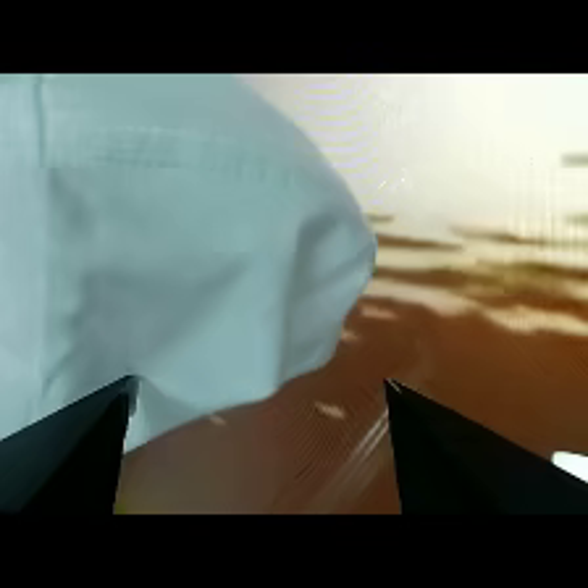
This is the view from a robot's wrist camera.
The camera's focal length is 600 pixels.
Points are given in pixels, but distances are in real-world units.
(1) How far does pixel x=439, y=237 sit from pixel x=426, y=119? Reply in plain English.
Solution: The Euclidean distance from pixel x=426, y=119 to pixel x=439, y=237 measures 0.030 metres.
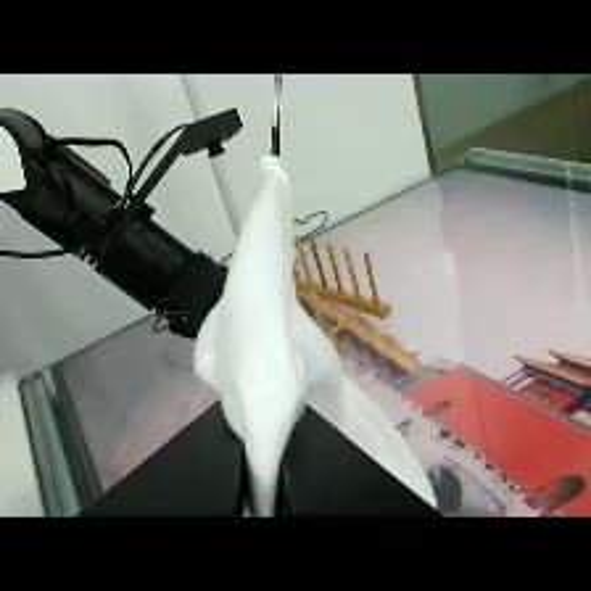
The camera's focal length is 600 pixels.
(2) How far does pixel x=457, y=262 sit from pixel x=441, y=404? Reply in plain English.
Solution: The Euclidean distance from pixel x=441, y=404 to pixel x=457, y=262 measures 0.385 metres.
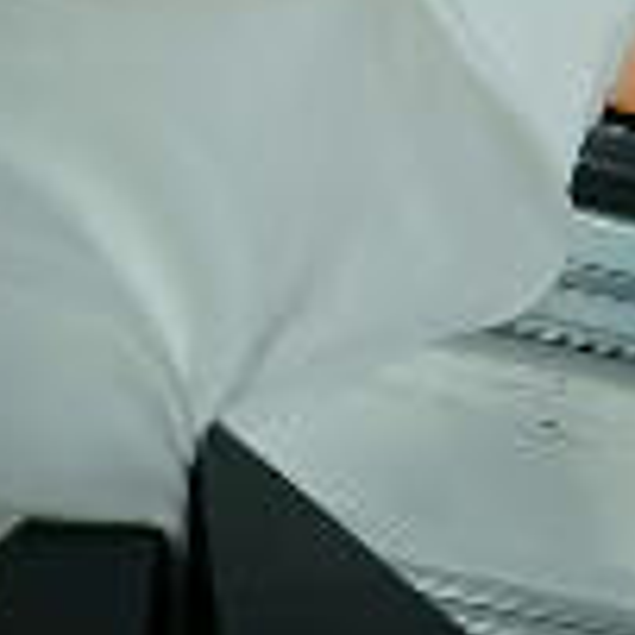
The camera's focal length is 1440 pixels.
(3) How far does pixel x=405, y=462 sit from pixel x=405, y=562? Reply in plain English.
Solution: The Euclidean distance from pixel x=405, y=562 to pixel x=405, y=462 measures 0.036 metres.
